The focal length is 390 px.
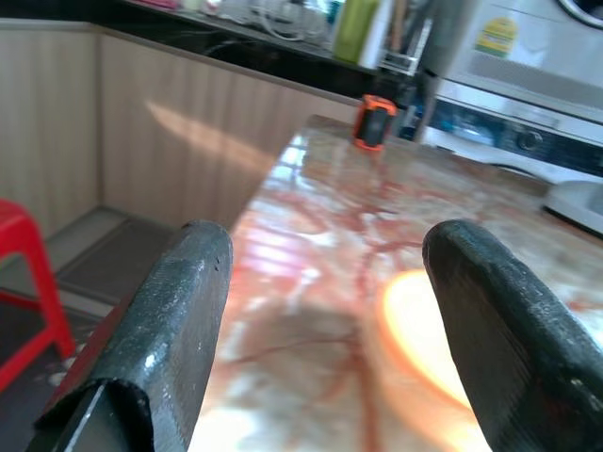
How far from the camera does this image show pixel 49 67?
1084 mm

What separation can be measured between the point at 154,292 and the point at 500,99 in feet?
3.961

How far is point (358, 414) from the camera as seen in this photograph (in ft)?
0.769

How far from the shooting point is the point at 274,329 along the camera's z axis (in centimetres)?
28.2

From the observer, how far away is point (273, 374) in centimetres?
24.5

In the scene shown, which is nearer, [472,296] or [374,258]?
[472,296]

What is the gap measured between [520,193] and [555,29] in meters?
0.481

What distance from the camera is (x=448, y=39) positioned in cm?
107.1

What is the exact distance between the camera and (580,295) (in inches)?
17.56

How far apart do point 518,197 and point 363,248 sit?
0.497 meters

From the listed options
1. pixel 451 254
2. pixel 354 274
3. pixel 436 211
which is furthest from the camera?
pixel 436 211

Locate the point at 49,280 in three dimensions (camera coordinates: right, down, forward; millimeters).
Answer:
(-602, 124, 874)

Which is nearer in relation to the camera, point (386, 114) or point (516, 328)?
point (516, 328)

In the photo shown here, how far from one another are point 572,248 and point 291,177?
44.7cm

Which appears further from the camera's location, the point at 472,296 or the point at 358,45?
the point at 358,45

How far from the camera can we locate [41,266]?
2.782 feet

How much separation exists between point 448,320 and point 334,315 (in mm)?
227

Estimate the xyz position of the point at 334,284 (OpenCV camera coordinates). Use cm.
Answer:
(2.5, 5.3, 34.9)

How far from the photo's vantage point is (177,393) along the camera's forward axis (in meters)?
0.062

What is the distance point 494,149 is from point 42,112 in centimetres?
133.4

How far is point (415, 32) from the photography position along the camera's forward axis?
3.804 ft

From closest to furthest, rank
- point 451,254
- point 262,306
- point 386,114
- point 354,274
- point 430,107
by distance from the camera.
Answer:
1. point 451,254
2. point 262,306
3. point 354,274
4. point 386,114
5. point 430,107

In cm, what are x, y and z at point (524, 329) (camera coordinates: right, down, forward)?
(3.6, 1.7, 6.2)
